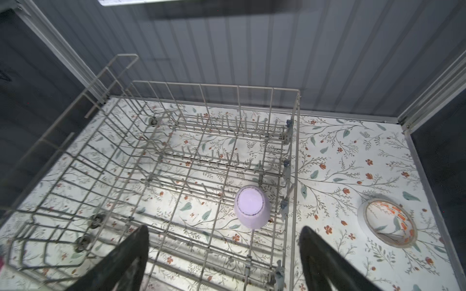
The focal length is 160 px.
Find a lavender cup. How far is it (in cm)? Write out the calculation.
Pixel: (251, 200)
Opposite edges: (234, 207), (270, 207)
Span in the image = 270 - 234 = 36 px
Actual span ≈ 6.2 cm
Distance from the camera = focal length · actual span / span in the image = 160 · 6.2 / 36 = 27.6 cm
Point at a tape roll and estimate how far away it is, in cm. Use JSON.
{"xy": [387, 224], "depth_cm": 35.6}
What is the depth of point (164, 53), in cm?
55.3
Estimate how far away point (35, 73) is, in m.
0.577
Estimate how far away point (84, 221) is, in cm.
46.6
